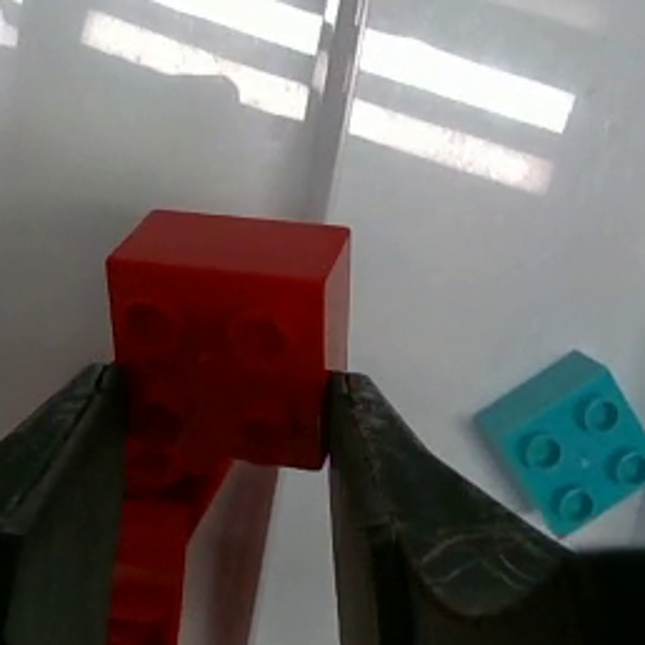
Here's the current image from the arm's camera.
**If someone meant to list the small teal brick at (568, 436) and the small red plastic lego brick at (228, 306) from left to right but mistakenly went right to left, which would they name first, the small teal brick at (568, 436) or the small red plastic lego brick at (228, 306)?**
The small teal brick

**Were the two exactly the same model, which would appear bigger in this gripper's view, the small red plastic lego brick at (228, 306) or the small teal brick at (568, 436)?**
The small red plastic lego brick

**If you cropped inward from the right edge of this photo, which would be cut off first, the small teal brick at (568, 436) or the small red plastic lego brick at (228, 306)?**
The small teal brick

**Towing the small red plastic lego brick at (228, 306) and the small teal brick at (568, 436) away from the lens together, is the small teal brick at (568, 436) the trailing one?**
No

